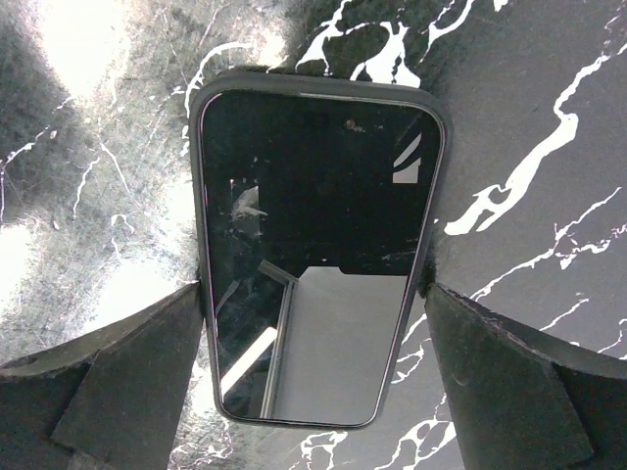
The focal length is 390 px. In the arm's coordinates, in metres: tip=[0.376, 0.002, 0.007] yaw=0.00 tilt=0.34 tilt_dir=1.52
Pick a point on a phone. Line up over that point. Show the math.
Phone: pixel (313, 255)
Going straight down, the gripper lands at: (312, 289)
Offset right in the image ≈ 0.001 m
Offset up in the image ≈ 0.022 m
Image right, in the arm's axes = (cos(yaw), sin(yaw)) = (cos(0.00), sin(0.00)) = (1.000, 0.000)
Image up, in the arm's axes = (-sin(yaw), cos(yaw)) = (0.000, 1.000)
Move = offset right * image right + offset up * image up = 0.001 * (1.000, 0.000) + 0.022 * (0.000, 1.000) = (0.001, 0.022) m
Goal = tip + move = (0.376, 0.002) + (0.001, 0.022) = (0.377, 0.024) m
Distance to move = sqrt(0.001^2 + 0.022^2) = 0.022 m
Lined up to begin with (within 0.02 m)? 0.022 >= 0.02, so no
